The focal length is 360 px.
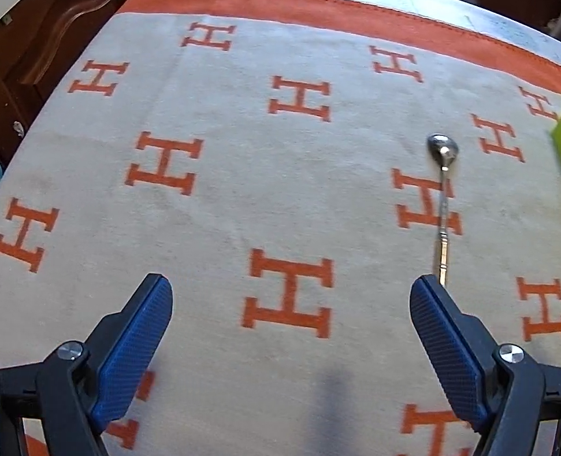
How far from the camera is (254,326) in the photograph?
179 millimetres

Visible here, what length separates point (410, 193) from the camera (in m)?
0.223

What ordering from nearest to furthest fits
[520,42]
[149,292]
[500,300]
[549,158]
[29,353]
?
1. [149,292]
2. [29,353]
3. [500,300]
4. [549,158]
5. [520,42]

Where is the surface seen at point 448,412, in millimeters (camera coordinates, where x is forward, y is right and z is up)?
(161, 90, -104)

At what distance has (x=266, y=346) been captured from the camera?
0.573 ft

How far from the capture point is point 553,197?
23.3 centimetres

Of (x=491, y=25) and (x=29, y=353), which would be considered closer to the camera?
(x=29, y=353)

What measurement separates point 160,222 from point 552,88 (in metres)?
0.441

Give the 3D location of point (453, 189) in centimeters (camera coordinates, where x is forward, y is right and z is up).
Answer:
(22.7, 12.1, 2.4)

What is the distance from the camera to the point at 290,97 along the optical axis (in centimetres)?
25.5

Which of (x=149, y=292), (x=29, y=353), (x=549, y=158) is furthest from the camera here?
(x=549, y=158)

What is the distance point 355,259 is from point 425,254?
4.6 cm

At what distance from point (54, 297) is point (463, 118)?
32.7cm

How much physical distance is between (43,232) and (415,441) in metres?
0.246

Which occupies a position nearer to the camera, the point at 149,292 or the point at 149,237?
the point at 149,292

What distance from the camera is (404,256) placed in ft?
0.663

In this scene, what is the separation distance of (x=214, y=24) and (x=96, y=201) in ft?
0.682

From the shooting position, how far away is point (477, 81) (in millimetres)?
291

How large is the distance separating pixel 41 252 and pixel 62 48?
0.323 metres

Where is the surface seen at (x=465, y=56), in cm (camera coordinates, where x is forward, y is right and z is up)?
(31.1, 20.0, 17.9)

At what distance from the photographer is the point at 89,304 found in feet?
0.572

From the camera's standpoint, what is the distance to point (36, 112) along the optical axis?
1.109 ft
